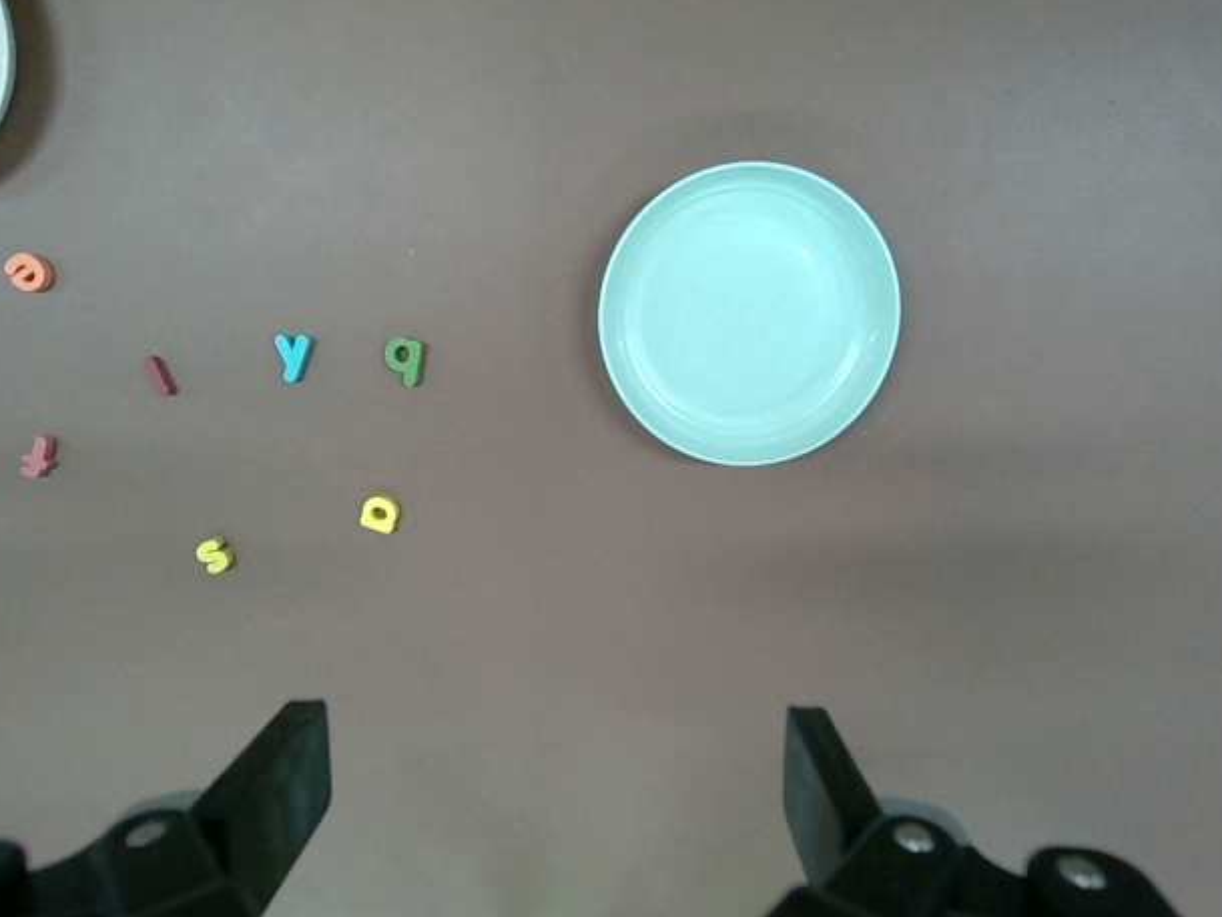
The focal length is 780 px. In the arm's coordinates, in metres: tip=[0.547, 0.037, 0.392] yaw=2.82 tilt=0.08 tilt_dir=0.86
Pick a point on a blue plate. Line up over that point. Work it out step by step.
Blue plate: pixel (751, 291)
Where the gripper would land: (610, 420)
Gap right in the picture ≈ 0.097 m
Gap up in the picture ≈ 0.088 m
Picture right, in the arm's axes = (cos(yaw), sin(yaw)) = (cos(2.82), sin(2.82)) = (-0.949, 0.316)
Picture up, in the arm's axes = (-sin(yaw), cos(yaw)) = (-0.316, -0.949)
Move = gap right · picture right + gap up · picture up = 0.097 · (-0.949, 0.316) + 0.088 · (-0.316, -0.949) = (-0.120, -0.053) m
New position = tip + move = (0.547, 0.037) + (-0.120, -0.053) = (0.427, -0.016) m
Length of the move = √((-0.120)² + (-0.053)²) = 0.131 m
Already lined up (within 0.02 m)? 0.131 ≥ 0.02, so no
